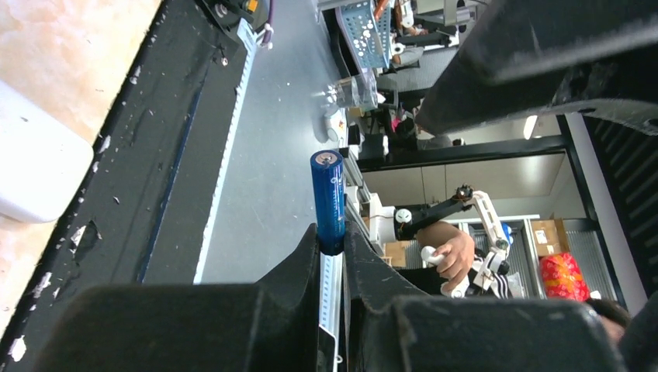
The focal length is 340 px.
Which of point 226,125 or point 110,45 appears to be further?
point 226,125

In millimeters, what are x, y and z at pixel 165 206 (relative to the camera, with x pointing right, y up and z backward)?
(-135, -16, -267)

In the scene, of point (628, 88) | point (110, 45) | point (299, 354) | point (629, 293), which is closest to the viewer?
point (299, 354)

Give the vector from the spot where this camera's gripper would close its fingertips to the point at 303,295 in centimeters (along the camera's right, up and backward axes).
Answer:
(-0.7, -0.4, 7.8)

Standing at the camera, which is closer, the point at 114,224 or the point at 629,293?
the point at 114,224

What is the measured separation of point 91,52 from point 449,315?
278 mm

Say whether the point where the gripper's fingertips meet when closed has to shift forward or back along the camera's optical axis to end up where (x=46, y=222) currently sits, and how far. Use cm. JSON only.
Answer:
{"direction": "forward", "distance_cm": 2.8}

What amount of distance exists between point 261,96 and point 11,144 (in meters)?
0.307

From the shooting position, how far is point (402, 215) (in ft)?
3.140

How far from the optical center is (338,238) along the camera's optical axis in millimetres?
123

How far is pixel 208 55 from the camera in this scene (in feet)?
1.116

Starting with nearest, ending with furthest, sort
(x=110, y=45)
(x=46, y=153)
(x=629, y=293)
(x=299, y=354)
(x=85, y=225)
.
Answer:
(x=299, y=354) < (x=46, y=153) < (x=85, y=225) < (x=110, y=45) < (x=629, y=293)

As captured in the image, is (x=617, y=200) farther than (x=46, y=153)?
Yes

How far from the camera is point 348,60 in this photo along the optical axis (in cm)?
88.4

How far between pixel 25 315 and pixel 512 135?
16.704ft

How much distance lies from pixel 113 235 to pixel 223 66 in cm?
21.6

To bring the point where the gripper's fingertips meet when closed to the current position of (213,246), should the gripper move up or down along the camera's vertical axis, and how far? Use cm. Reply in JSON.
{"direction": "down", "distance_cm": 3.8}

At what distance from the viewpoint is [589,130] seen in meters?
4.022

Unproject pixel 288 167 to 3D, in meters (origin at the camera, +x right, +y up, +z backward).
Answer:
(-0.070, 0.029, -0.509)

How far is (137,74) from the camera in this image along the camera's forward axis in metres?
0.257

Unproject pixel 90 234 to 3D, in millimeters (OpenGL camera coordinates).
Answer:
(-156, -31, -211)

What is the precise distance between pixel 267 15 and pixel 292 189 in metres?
0.250

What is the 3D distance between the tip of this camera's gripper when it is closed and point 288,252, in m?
0.348

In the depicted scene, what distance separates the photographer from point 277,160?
0.475m

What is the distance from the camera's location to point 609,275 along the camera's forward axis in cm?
340.1

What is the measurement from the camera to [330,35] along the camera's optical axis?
2.679ft

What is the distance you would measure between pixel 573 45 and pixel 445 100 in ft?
0.167
